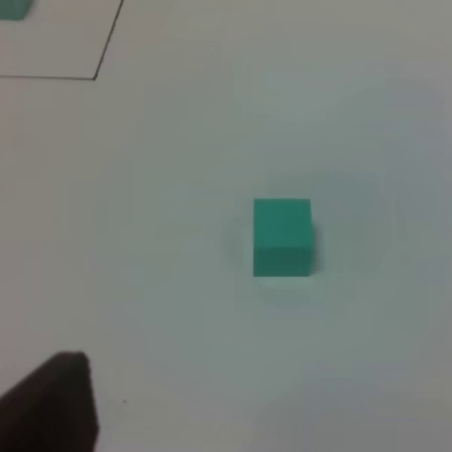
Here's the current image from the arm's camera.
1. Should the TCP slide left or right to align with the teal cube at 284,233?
Looks like right.
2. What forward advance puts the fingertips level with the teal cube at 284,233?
Something like 0.256 m.
